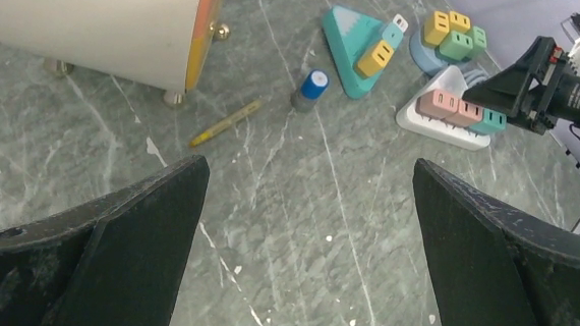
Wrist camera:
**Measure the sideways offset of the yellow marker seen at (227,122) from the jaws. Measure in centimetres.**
From here, 12.1 cm to the left.

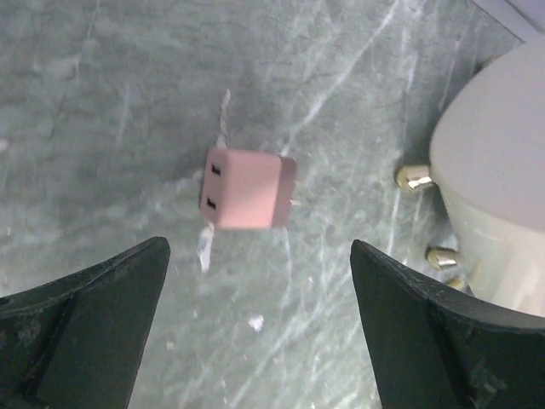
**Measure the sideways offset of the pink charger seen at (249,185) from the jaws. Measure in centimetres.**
From here, 1.3 cm to the left.

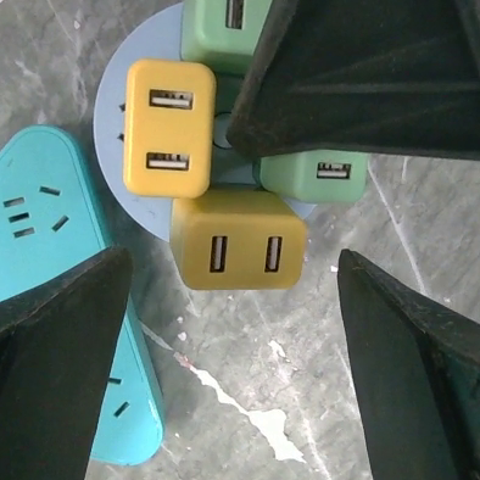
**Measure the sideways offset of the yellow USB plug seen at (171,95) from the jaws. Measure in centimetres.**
From here, 2.5 cm to the left.

